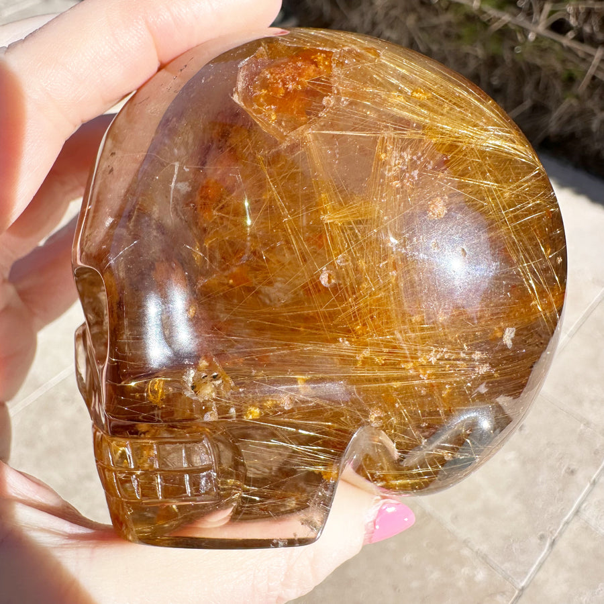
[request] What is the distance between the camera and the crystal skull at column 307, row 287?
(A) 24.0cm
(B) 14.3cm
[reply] B
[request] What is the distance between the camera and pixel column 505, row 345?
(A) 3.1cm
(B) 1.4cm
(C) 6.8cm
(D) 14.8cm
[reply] D
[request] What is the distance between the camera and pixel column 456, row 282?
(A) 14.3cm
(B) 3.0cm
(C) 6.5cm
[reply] A
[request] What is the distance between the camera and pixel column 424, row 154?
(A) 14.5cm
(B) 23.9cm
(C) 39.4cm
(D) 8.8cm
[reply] A
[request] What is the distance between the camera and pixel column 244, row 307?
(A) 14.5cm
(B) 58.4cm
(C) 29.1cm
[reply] A
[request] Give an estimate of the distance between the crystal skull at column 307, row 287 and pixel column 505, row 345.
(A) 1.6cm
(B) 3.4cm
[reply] B
